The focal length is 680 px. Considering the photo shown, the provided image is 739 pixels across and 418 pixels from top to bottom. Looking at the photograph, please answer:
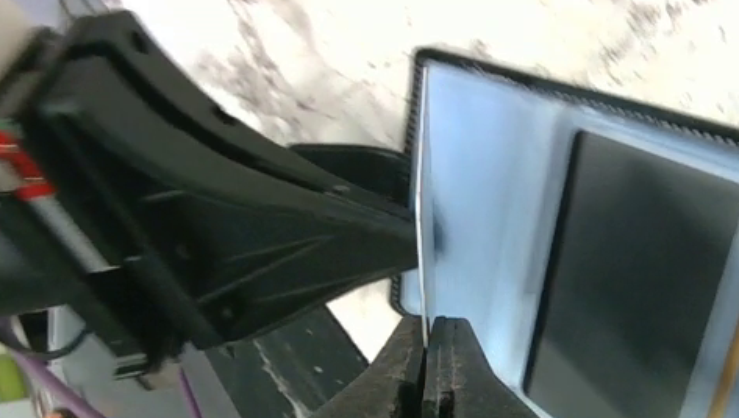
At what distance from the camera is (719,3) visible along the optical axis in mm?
154

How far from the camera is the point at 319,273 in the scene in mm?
229

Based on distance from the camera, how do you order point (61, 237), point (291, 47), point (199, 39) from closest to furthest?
point (61, 237)
point (291, 47)
point (199, 39)

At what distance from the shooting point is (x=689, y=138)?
0.507 feet

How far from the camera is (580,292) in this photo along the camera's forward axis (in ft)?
0.61

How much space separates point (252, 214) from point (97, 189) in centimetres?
4.0

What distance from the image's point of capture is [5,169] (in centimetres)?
17.8

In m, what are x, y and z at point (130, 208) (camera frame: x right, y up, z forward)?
(-0.064, 0.000, 0.196)

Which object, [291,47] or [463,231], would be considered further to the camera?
[291,47]

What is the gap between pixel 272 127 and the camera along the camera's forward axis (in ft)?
1.15

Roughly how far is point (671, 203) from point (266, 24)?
0.784ft

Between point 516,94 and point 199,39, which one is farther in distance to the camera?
point 199,39

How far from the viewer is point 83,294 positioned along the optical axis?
204mm

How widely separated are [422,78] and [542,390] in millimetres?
114

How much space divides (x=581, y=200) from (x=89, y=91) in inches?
5.16

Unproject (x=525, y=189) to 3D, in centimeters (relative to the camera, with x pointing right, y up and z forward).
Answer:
(4.7, 0.6, 20.1)

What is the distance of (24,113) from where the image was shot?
6.86 inches

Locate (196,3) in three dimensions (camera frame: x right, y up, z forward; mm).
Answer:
(-97, 117, 410)

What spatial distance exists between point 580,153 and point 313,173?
8.7 cm

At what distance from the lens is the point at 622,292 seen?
0.17 meters

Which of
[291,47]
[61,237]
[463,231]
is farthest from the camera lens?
[291,47]

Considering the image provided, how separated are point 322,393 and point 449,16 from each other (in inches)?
7.71

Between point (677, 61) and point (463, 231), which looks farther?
point (463, 231)
